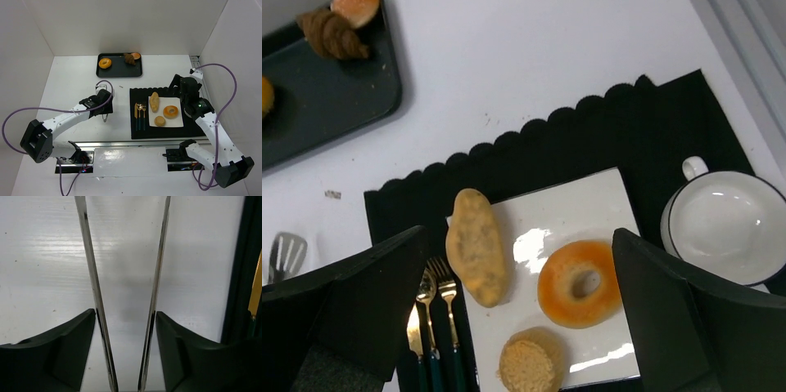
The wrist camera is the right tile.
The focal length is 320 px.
(1) What's the grasp width for the roll at pixel x=475, y=246?
Solution: 0.060 m.
(2) Check the length of the roll at pixel x=475, y=246.
Solution: 0.129 m.
(3) Could you estimate how far the white mug at pixel x=724, y=225 is from the camera?
Solution: 0.321 m.
